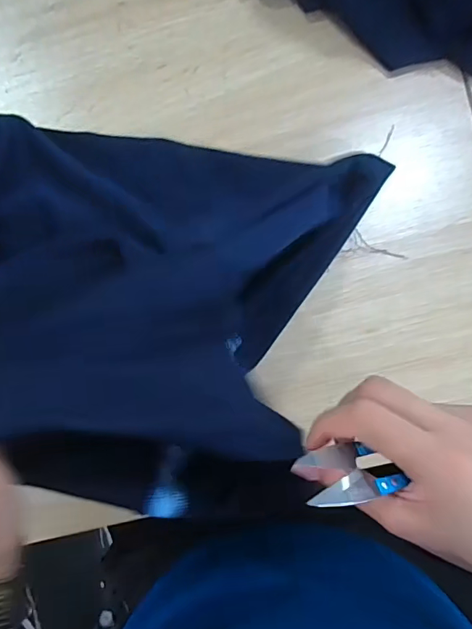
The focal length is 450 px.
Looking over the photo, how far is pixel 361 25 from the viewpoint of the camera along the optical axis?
0.427 metres

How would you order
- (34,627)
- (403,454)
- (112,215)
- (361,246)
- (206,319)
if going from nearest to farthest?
1. (403,454)
2. (206,319)
3. (112,215)
4. (361,246)
5. (34,627)

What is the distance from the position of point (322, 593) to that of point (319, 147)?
353 millimetres

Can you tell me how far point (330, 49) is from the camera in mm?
430

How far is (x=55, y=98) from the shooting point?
410 millimetres

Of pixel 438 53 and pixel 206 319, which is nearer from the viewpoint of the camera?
pixel 206 319

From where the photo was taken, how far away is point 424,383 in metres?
0.390

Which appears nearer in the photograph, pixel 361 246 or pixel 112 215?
pixel 112 215

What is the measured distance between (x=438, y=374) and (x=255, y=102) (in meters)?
0.279

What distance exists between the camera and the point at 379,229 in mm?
405

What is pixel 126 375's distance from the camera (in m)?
0.275

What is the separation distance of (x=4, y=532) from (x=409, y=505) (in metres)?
0.204

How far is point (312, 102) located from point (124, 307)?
10.20 inches

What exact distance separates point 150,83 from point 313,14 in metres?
0.149

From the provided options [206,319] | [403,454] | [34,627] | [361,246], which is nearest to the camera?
[403,454]

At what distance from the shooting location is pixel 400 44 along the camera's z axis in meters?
0.426

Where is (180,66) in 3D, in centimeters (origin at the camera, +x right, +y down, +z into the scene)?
(-5.3, -21.0, 42.3)

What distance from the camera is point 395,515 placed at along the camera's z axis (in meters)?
0.219

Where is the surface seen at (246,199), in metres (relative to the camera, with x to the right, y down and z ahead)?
(0.005, -0.084, 0.368)

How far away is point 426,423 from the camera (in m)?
0.214

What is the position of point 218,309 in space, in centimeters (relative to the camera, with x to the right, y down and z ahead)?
(-1.5, 0.1, 31.4)

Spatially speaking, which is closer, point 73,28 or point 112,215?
point 112,215

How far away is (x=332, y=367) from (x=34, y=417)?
0.811ft
